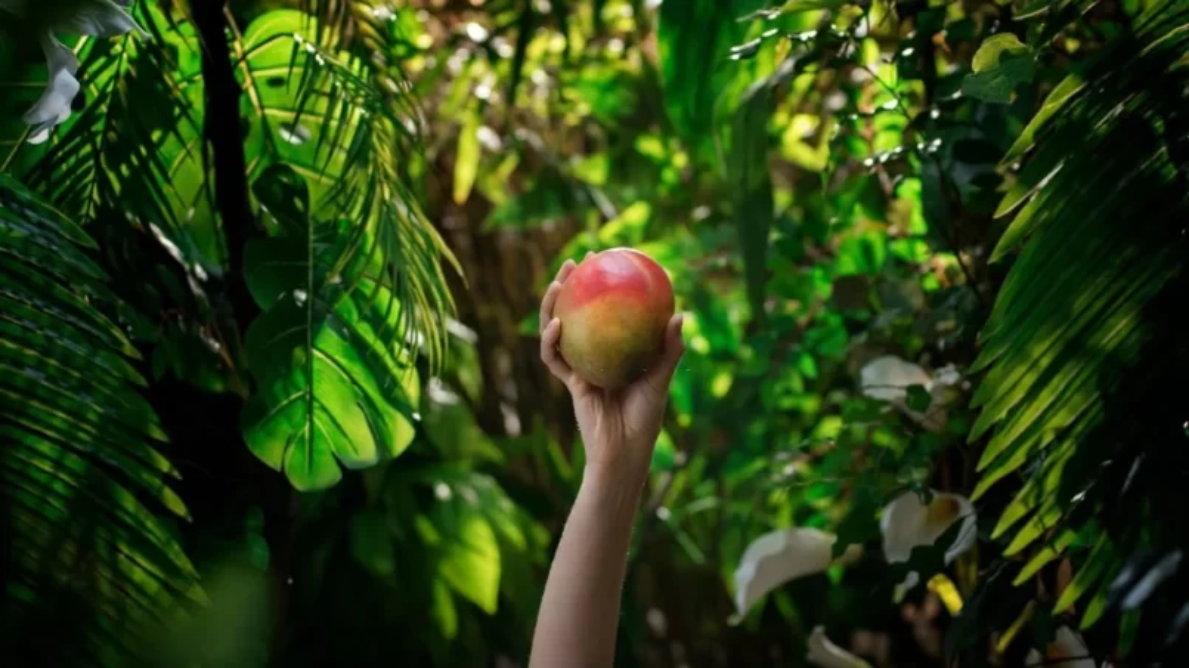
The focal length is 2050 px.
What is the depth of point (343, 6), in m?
1.710
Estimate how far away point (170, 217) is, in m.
1.670
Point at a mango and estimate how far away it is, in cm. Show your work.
Pixel: (615, 317)
Edge pixels: (597, 386), (631, 249)
Span in pixels = √((631 - 597)² + (386 - 249)²) = 141 px
Actual span ≈ 10.5 cm
Depth = focal length × actual span / span in pixels = 2050 × 10.5 / 141 = 152.7 cm
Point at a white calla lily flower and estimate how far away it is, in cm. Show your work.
Pixel: (783, 562)
Edge pixels: (736, 584), (836, 537)
Span in pixels = √((836 - 736)² + (584 - 537)²) = 110 px
Actual span ≈ 10.1 cm
Depth = focal length × actual span / span in pixels = 2050 × 10.1 / 110 = 188.2 cm
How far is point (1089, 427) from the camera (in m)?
1.391
